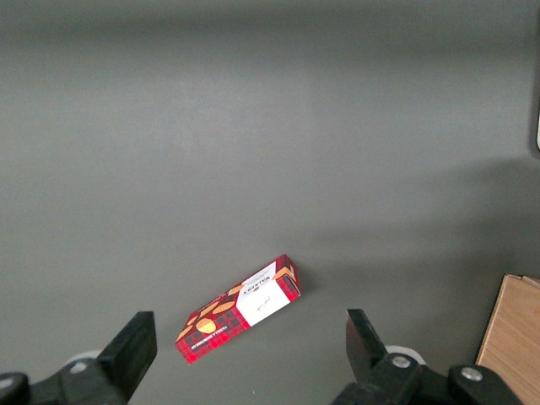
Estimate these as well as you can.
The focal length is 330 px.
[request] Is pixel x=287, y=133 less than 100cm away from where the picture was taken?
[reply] Yes
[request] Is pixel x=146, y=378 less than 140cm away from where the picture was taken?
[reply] Yes
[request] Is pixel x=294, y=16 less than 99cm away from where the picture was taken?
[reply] Yes
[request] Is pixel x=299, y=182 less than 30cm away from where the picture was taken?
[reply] No
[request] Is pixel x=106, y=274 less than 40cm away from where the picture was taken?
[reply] No
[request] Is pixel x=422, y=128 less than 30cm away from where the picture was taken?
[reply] No
